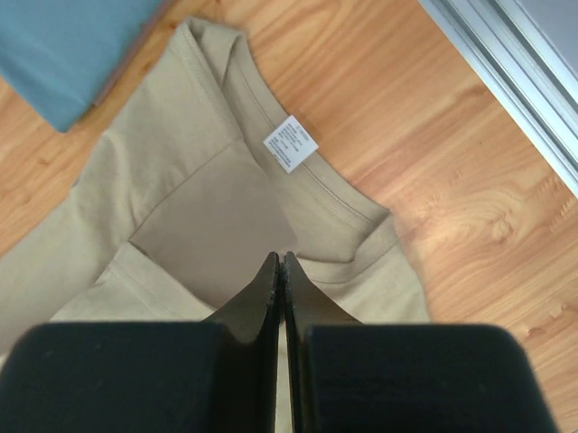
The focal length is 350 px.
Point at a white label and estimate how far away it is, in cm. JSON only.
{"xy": [290, 143], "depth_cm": 26.0}
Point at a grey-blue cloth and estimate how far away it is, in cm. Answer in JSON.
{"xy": [63, 47], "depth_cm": 24.6}
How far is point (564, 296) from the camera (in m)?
0.254
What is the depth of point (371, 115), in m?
0.252
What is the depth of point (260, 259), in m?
0.281
